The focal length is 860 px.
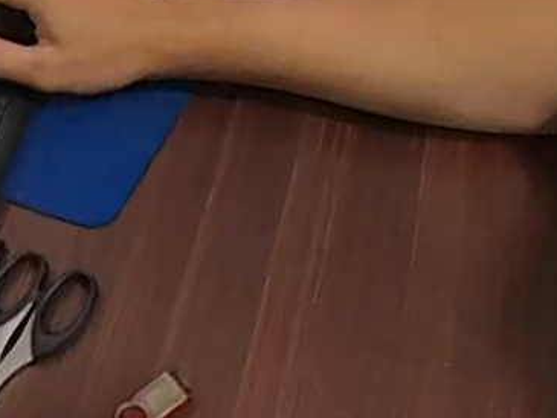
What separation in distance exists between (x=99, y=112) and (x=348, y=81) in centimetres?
15.1

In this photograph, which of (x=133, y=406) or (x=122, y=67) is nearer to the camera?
(x=133, y=406)

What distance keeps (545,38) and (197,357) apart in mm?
237

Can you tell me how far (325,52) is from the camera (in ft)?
1.575

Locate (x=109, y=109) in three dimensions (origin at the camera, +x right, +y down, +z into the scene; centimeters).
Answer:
(-10.3, -6.0, 51.5)

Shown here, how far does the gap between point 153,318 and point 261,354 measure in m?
0.057

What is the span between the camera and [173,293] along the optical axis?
0.439 metres

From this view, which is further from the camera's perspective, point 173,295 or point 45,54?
point 45,54

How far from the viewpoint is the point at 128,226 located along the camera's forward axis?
469mm

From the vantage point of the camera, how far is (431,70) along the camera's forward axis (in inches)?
18.49

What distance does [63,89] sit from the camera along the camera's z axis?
19.64 inches

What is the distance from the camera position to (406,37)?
0.464 m

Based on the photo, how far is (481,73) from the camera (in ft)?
1.532

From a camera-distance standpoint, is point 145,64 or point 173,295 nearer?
point 173,295

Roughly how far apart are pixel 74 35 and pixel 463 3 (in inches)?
8.50

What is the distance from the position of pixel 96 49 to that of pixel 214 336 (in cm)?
18.3

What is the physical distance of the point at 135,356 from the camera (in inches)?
16.51

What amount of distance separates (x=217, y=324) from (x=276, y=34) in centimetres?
16.9

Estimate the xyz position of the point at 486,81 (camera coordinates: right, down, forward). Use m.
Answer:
(0.109, -0.068, 0.469)

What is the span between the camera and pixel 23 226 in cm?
47.1

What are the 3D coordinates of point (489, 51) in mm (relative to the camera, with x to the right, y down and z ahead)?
(109, -83, 459)
